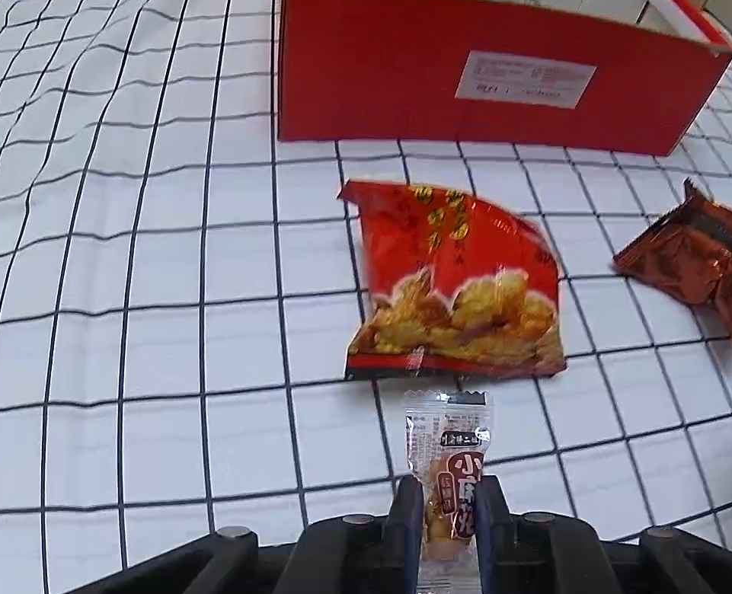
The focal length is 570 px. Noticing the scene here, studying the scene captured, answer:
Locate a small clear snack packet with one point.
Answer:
(452, 480)

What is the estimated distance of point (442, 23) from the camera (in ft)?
0.881

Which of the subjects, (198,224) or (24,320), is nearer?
(24,320)

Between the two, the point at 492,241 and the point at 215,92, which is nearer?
the point at 492,241

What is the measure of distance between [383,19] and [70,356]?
221 millimetres

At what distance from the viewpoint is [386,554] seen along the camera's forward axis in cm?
9.3

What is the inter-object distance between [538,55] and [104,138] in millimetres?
263

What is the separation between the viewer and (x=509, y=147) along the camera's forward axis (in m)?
0.354

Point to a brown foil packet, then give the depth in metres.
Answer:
(717,263), 0.259 metres

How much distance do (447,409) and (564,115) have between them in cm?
24.9

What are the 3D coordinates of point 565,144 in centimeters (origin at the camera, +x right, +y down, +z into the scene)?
(13.1, -10.6, 35.9)

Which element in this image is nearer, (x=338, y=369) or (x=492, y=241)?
(x=492, y=241)

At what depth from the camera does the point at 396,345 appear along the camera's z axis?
0.224m

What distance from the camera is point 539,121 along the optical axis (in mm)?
338

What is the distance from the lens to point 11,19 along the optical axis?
1.352ft

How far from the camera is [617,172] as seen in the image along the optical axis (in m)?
0.354

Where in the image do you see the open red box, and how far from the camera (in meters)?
(492, 68), 0.298 meters

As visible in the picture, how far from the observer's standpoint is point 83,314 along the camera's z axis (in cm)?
25.4

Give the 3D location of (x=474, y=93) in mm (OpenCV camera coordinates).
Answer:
(60, -120, 314)

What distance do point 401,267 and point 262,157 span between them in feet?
0.426

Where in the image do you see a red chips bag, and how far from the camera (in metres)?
[458, 285], 0.218 metres
